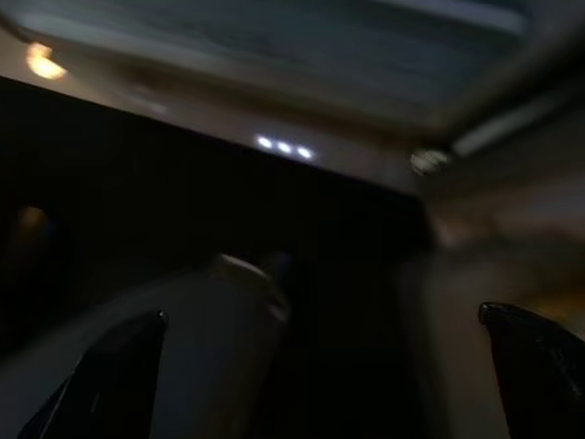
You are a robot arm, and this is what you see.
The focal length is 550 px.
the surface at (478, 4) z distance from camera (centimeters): 37.3
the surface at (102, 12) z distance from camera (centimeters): 57.8
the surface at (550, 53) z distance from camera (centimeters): 36.5
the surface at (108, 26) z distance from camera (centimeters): 61.5
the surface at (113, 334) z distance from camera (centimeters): 9.5
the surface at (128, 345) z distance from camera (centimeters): 9.2
